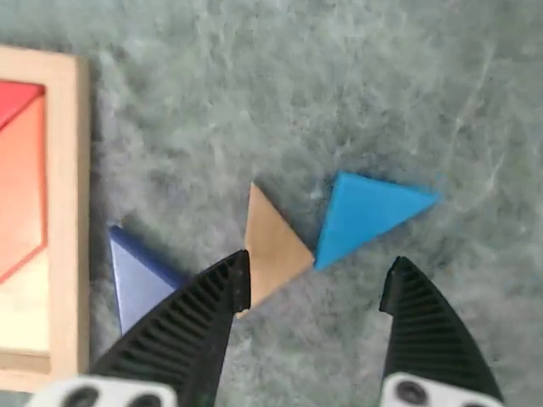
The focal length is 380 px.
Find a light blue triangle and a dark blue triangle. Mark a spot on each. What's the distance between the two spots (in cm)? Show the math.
Light blue triangle: at (365, 213), depth: about 12.9 cm
Dark blue triangle: at (137, 275), depth: about 13.3 cm
Offset across the image: about 8.1 cm
Depth offset = 13.3 - 12.9 = 0.4 cm
Total distance = sqrt(offset across the image^2 + depth offset^2) = sqrt(8.1^2 + 0.4^2) = 8.1 cm
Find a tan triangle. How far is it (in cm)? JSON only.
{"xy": [270, 255], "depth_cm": 13.5}
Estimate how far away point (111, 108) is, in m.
0.127
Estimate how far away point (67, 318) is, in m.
0.135
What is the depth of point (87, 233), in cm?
13.3
